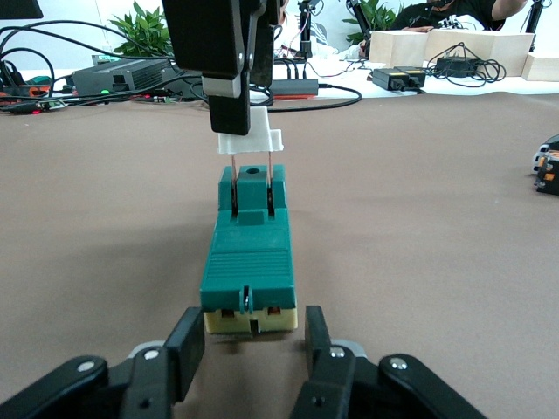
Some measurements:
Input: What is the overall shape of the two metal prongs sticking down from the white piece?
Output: Thin and straight
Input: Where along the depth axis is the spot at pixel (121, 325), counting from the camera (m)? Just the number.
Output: 0.170
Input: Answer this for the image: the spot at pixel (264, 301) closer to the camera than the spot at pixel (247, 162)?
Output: yep
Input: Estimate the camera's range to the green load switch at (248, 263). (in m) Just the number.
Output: 0.165
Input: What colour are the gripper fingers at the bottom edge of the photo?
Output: Black
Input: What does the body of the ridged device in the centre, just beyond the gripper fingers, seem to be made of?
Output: Plastic
